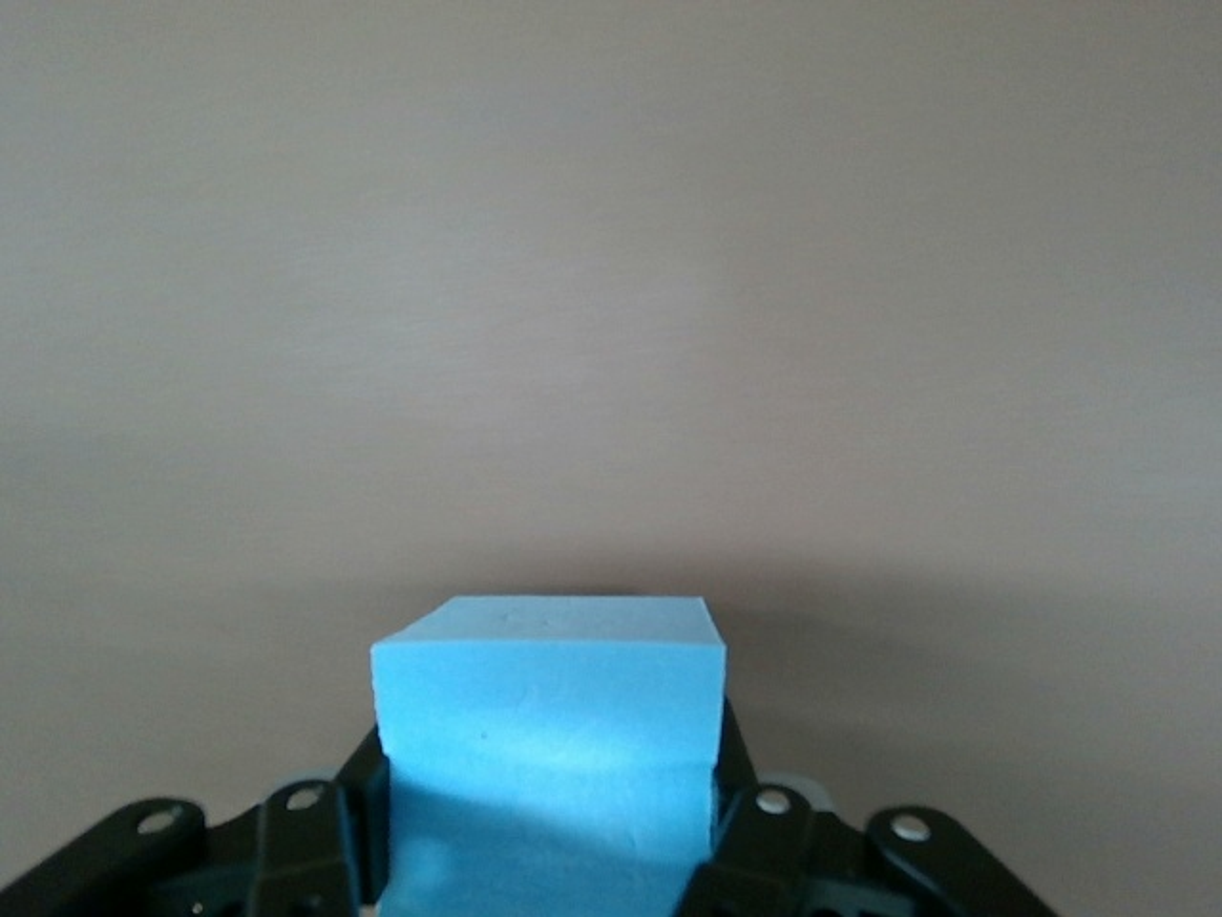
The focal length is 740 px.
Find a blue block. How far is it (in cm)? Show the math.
Location: (548, 725)
Edge pixels: (388, 756), (715, 756)
Apparent size = 715 - 388 = 327 px
Real size: about 5.5 cm
Depth = focal length * real size / apparent size = 740 * 5.5 / 327 = 12.4 cm
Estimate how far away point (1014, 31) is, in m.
0.191
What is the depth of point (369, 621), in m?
0.200
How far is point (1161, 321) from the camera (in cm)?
19.1
